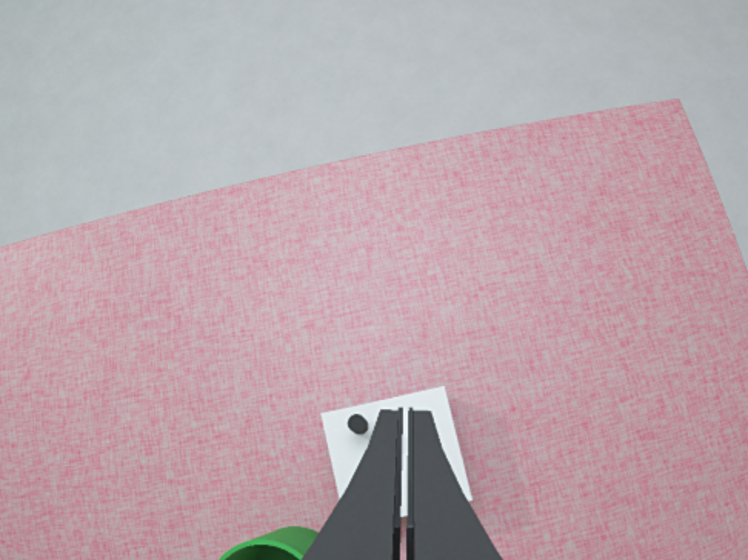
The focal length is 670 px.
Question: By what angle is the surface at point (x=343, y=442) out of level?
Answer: 0 degrees.

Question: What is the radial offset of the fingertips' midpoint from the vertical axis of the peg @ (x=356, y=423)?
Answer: 4 cm.

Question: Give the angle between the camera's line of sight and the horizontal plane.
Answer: 73 degrees.

